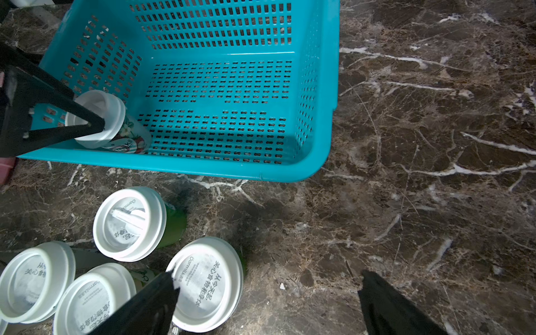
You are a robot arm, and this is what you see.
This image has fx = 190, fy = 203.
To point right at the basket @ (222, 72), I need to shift eight centimetres to the left and nine centimetres up.
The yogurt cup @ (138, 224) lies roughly seventeen centimetres from the fingertips.
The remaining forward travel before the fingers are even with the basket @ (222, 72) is twenty-nine centimetres.
